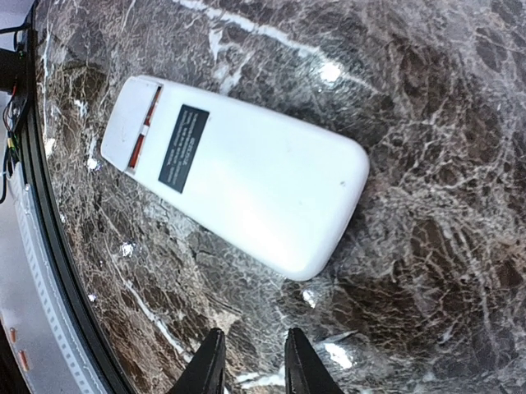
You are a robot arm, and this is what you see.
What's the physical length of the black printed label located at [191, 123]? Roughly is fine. 0.04 meters
